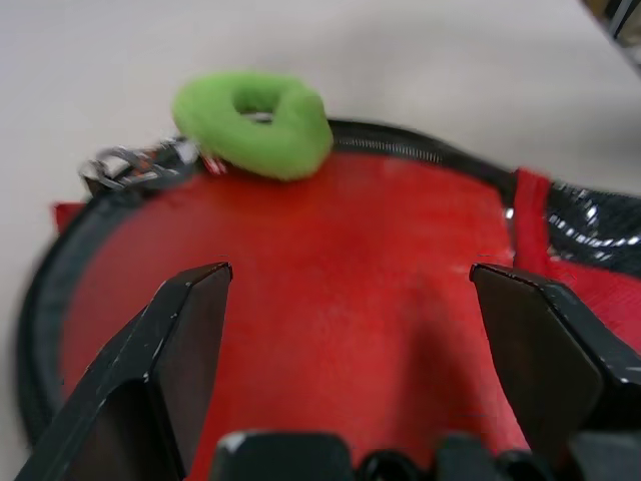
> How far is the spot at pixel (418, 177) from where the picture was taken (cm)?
Approx. 16.1 centimeters.
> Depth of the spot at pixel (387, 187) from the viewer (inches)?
Approx. 6.3 inches.
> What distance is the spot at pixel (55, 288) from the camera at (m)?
Approx. 0.129 meters.
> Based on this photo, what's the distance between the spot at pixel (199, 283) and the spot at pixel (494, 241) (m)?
Approx. 0.105 meters.
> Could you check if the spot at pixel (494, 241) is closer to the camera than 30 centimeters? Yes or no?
Yes.
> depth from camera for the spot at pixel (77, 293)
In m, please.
Approx. 0.129 meters.
